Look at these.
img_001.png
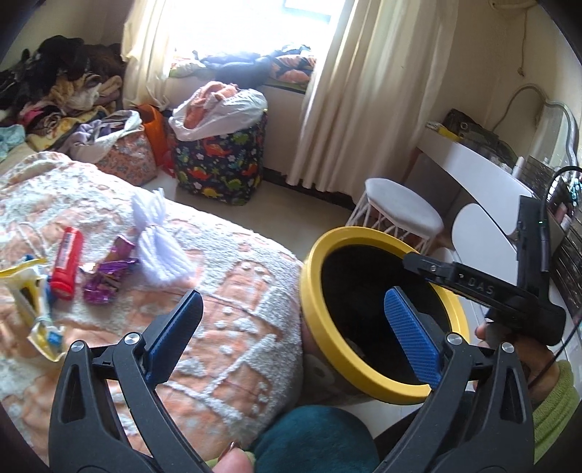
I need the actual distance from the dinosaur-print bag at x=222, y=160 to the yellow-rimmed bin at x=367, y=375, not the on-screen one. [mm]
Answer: 1062
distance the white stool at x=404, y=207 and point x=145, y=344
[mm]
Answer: 808
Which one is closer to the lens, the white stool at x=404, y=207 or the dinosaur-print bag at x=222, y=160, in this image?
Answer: white stool
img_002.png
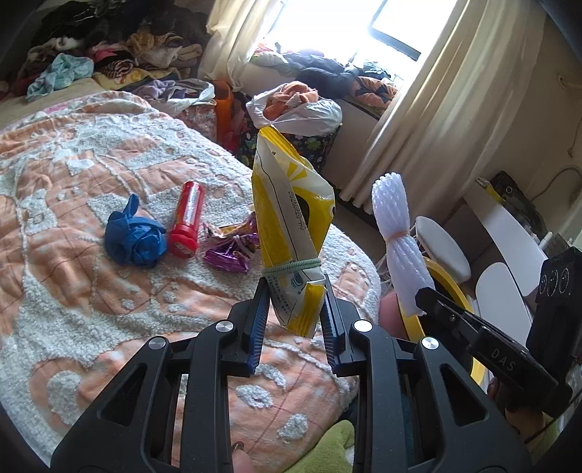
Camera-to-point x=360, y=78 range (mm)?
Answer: 1151
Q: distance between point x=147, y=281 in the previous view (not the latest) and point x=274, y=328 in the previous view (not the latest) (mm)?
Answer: 143
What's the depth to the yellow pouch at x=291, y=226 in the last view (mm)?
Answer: 113
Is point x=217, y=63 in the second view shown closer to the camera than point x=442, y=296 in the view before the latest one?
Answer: No
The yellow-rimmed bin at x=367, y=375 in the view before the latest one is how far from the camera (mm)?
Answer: 154
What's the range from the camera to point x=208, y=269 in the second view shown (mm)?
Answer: 218
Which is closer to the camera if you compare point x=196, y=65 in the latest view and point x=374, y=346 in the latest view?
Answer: point x=374, y=346 in the latest view
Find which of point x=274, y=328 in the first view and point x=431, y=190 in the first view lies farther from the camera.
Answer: point x=431, y=190 in the first view
